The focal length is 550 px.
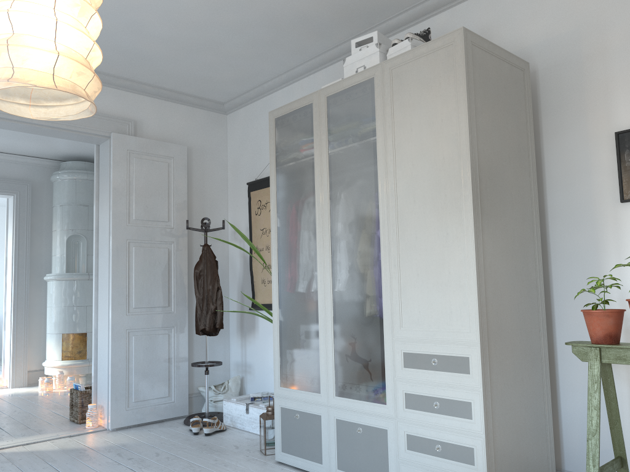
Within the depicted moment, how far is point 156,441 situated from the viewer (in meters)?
3.85

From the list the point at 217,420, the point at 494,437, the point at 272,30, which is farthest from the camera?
the point at 217,420

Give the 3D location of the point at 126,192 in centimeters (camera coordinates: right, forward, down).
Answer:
(-153, 441, -43)

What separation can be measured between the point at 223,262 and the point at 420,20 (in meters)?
2.71

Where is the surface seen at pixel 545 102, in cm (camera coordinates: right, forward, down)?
(123, 290, -76)

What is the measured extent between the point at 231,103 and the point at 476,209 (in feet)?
10.7

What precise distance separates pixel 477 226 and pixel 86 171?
18.6 feet

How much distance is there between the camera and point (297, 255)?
19.2 ft

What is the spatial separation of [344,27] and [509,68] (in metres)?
1.42

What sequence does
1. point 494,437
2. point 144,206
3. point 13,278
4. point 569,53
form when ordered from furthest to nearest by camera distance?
1. point 13,278
2. point 144,206
3. point 569,53
4. point 494,437

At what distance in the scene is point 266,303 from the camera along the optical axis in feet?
15.1

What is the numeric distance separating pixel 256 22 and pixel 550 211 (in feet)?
7.28

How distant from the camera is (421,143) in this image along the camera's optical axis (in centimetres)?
258

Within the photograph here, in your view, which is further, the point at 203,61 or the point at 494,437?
the point at 203,61

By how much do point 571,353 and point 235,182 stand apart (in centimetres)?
330

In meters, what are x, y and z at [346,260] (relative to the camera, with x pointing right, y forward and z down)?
(0.30, 5.24, 0.14)

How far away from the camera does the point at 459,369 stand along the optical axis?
238 centimetres

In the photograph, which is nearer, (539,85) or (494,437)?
(494,437)

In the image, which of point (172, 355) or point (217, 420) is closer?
point (217, 420)

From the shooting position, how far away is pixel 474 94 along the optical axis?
8.02ft

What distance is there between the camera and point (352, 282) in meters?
5.17

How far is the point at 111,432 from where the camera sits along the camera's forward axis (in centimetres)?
414

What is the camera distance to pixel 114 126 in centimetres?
445
